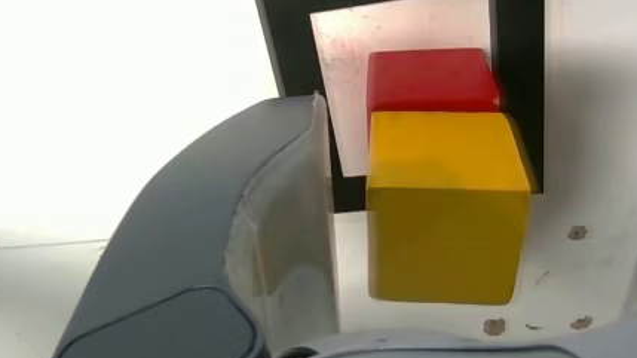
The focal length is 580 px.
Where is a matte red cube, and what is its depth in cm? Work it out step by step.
Position in the image: (447, 79)
Endpoints: (368, 87), (493, 77)
Span in the image = sqrt((493 - 368)**2 + (87 - 77)**2) = 125 px
Real span ~ 4.1 cm
Distance = focal length * real span / span in the image = 580 * 4.1 / 125 = 19.0 cm
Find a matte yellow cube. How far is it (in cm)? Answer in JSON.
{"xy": [444, 168], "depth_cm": 14.2}
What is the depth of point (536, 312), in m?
0.270
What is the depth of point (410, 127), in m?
0.162
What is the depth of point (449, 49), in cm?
20.6
